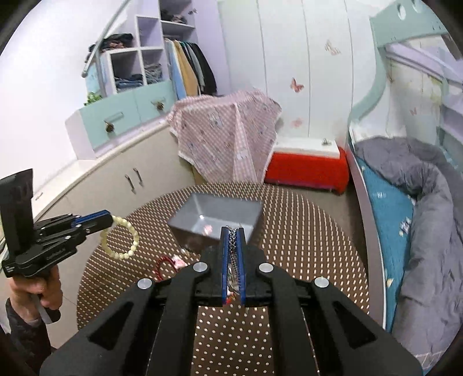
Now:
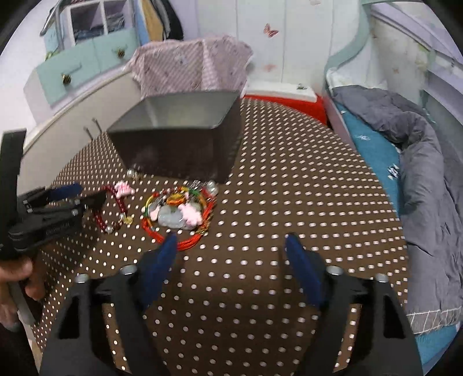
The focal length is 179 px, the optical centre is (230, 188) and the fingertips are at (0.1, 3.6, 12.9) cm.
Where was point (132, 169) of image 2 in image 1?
[184, 249]
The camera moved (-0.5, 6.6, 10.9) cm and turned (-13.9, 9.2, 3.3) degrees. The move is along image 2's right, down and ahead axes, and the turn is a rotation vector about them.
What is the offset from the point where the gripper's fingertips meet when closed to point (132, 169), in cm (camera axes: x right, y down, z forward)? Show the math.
In image 1: (184, 249)
Lens distortion: too large to triangulate
Estimated depth ≈ 20.4 cm
Right of the camera ≈ -12.7 cm
Down from the camera ≈ -2.4 cm
Offset = (right, down, depth) − fingertips = (-12.7, -2.4, 20.4) − (0.1, 3.6, 12.9) = (-12.8, -6.0, 7.5) cm
If I closed now, would that point be between the fingertips? no
